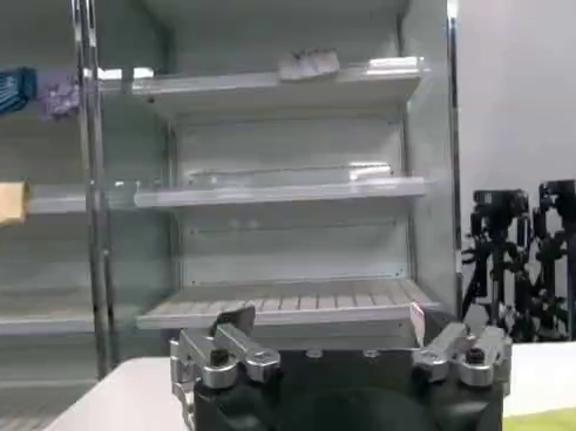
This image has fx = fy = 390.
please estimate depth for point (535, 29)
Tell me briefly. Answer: The distance from the camera to point (535, 29) is 5.3 feet.
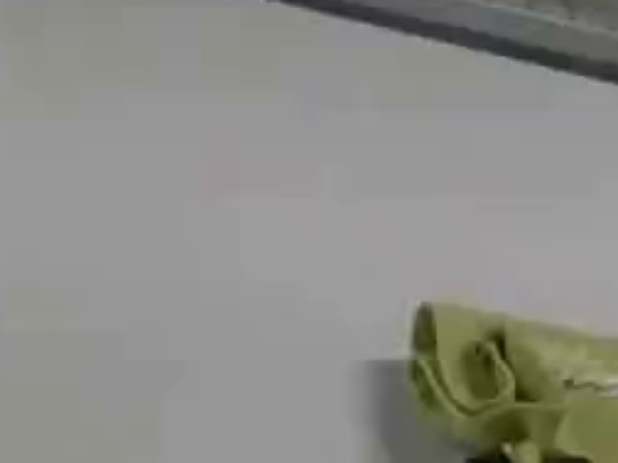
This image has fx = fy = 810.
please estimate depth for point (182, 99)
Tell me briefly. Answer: The distance from the camera to point (182, 99) is 1.5 feet.
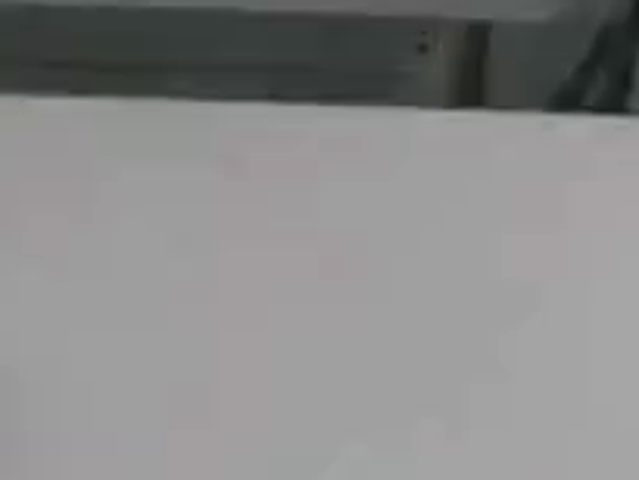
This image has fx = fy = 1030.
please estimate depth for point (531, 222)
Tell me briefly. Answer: The distance from the camera to point (531, 222) is 1.3 feet.
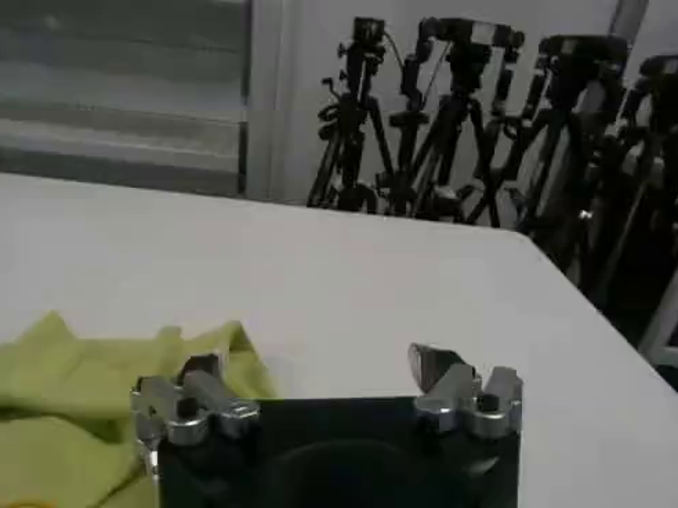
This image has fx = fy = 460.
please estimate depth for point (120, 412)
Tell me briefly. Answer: The distance from the camera to point (120, 412) is 0.9 feet.
